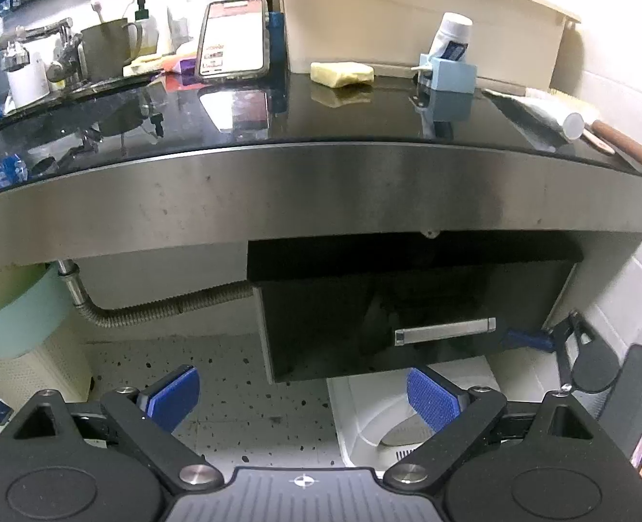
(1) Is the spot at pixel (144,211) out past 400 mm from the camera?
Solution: No.
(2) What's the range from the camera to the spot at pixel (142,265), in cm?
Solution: 83.7
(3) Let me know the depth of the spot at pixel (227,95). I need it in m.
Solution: 0.309
